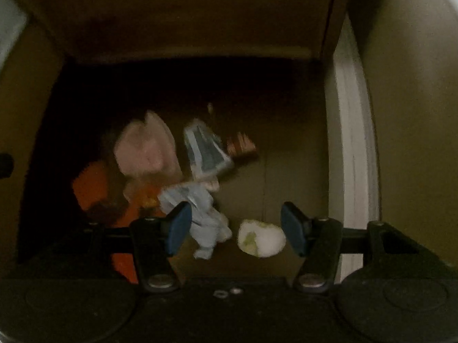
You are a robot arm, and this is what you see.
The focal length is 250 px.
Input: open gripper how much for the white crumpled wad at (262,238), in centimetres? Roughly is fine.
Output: 6 centimetres
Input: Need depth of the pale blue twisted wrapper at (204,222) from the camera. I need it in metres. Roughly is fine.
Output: 0.36 metres
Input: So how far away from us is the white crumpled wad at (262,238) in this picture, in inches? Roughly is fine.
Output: 15 inches
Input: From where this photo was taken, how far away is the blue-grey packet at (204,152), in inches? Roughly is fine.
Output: 17 inches
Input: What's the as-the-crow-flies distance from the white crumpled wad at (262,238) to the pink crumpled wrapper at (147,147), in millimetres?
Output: 246 millimetres
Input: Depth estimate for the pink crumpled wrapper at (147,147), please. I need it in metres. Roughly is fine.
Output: 0.41 metres
